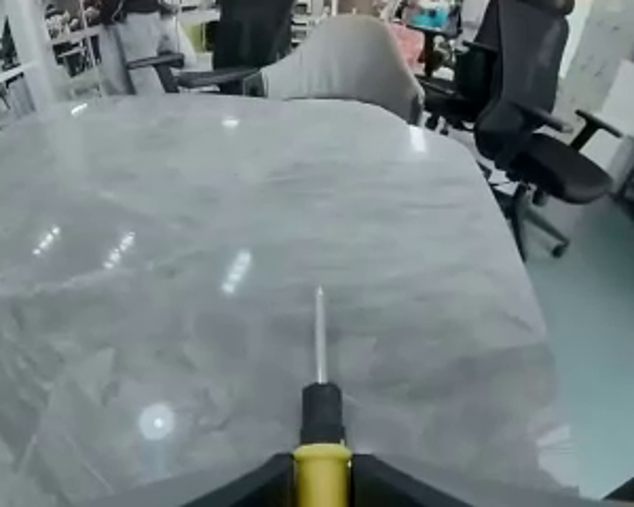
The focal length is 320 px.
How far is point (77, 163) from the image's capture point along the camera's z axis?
261 millimetres

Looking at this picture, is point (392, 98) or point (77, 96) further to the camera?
point (77, 96)

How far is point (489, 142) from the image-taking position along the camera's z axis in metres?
1.228

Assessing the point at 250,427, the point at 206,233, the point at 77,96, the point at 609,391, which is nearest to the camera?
the point at 250,427

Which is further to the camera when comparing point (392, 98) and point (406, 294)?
point (392, 98)

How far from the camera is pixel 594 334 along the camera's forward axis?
1054 millimetres

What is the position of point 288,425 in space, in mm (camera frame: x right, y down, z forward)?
(-11, 67, 112)

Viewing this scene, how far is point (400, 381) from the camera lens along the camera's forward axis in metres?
0.129

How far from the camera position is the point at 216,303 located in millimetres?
154

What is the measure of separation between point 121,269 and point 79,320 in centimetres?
3.8

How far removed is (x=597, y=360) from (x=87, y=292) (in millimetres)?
1524

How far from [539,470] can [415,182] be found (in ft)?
0.706

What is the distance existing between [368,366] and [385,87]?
1012 mm

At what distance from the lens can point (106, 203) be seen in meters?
0.213

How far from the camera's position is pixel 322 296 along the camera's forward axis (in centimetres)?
15.9

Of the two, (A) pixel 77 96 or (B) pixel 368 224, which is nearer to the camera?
(B) pixel 368 224

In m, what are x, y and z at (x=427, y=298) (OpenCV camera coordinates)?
(0.060, 0.024, 0.165)

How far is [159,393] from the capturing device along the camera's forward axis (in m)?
0.117

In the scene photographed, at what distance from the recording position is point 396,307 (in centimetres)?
15.9

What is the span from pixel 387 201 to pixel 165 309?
163 millimetres

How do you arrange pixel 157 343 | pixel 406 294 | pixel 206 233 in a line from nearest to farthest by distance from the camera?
1. pixel 157 343
2. pixel 406 294
3. pixel 206 233

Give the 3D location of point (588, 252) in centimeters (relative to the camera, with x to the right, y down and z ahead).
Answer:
(150.9, -5.2, 146.4)

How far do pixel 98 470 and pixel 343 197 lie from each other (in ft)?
0.693
